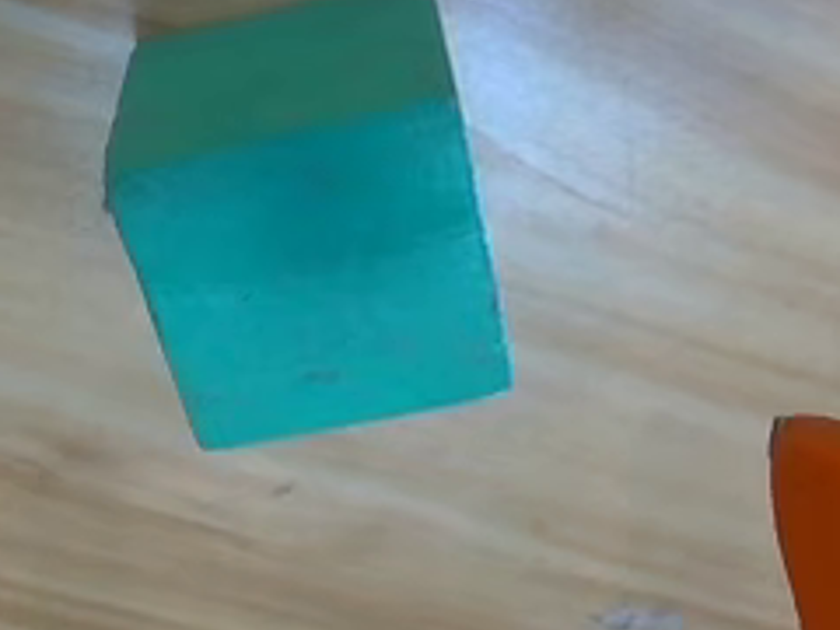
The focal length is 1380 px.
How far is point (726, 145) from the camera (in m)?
0.193
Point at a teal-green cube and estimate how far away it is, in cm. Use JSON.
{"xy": [285, 162], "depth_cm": 15.1}
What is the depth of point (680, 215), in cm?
20.0
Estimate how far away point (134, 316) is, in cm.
21.1
